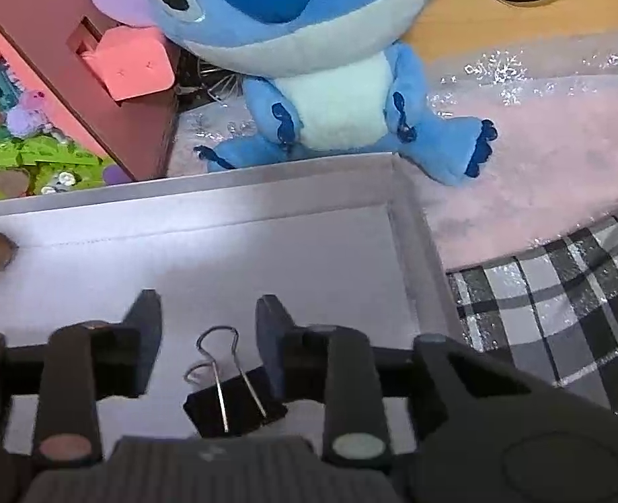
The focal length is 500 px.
Estimate the camera's range to the clip at (233, 404). Reply in plain English. 175 mm from the camera.
Please tell me the depth of the box at (411, 240) as seen from the camera. Reply in plain English. Looks like 214 mm.
Distance, pixel (352, 411) to the clip at (233, 404)? Reply in plain English. Roughly 114 mm in a straight line.
